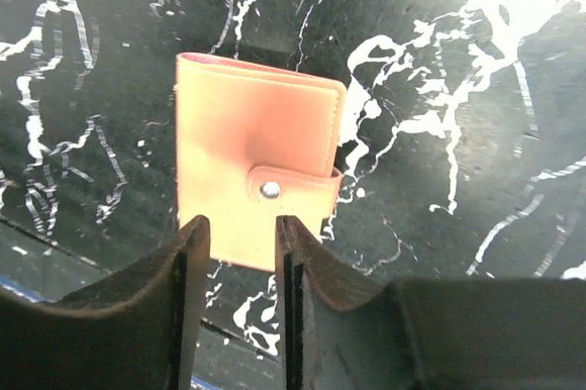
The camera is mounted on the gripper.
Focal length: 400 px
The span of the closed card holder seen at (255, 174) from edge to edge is 7.7 cm.
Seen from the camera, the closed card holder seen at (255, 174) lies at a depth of 18.2 cm.
